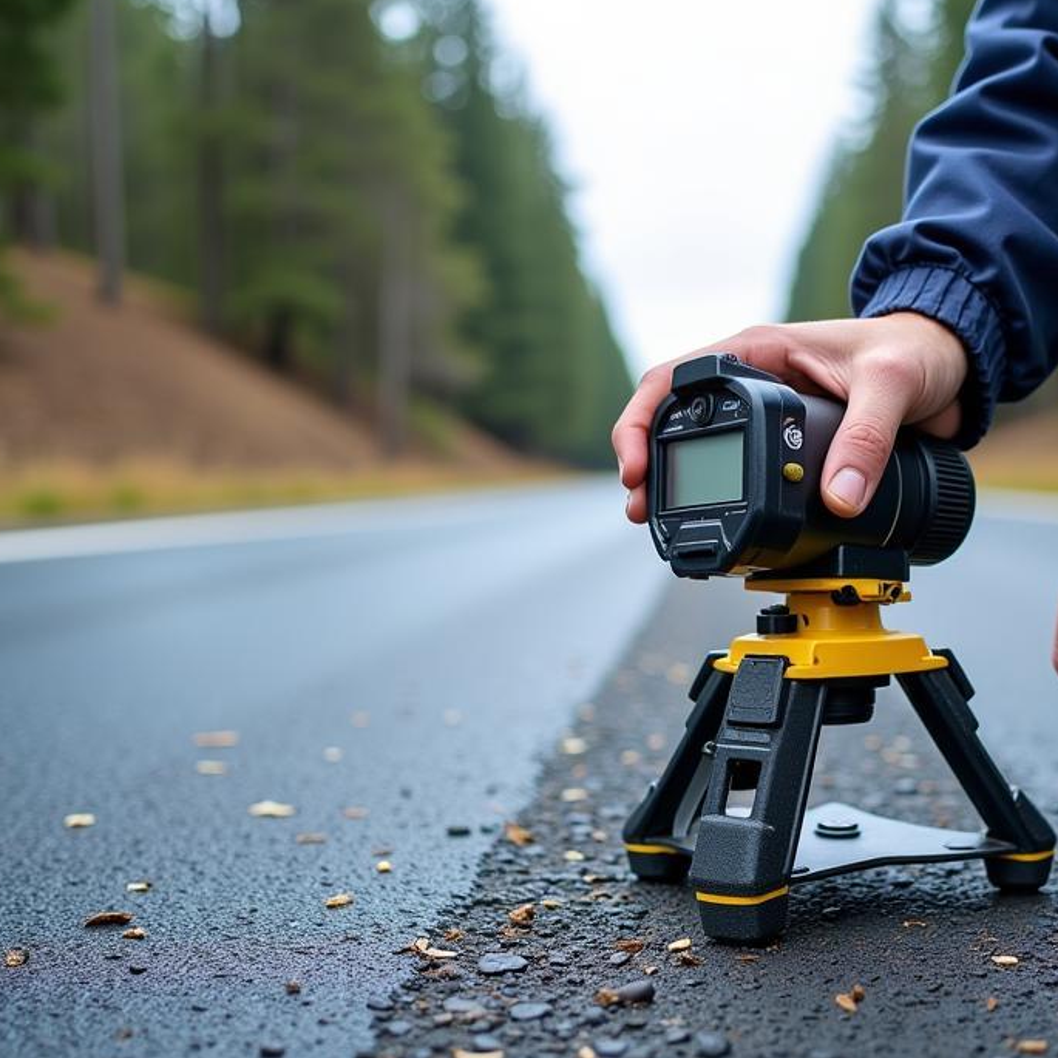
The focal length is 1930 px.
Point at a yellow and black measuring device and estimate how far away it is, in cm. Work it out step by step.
Pixel: (803, 655)
Endpoints: (766, 374), (833, 873)
Apparent size = √((833 - 766)² + (873 - 374)²) = 503 px
Actual size ≈ 23.4 cm
Distance = focal length × actual size / apparent size = 1930 × 23.4 / 503 = 89.8 cm
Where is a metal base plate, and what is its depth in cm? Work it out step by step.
Pixel: (878, 844)
Endpoints: (799, 844), (1013, 847)
Apparent size = √((1013 - 799)² + (847 - 844)²) = 214 px
Actual size ≈ 10.7 cm
Distance = focal length × actual size / apparent size = 1930 × 10.7 / 214 = 96.5 cm
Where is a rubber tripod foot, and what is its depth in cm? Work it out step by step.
Pixel: (743, 919)
Endpoints: (701, 921), (786, 918)
Apparent size = √((786 - 701)² + (921 - 918)²) = 85 px
Actual size ≈ 3.8 cm
Distance = focal length × actual size / apparent size = 1930 × 3.8 / 85 = 86.3 cm
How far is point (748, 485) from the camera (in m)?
0.847
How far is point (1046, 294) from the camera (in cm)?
95.5
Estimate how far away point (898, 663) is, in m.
0.923
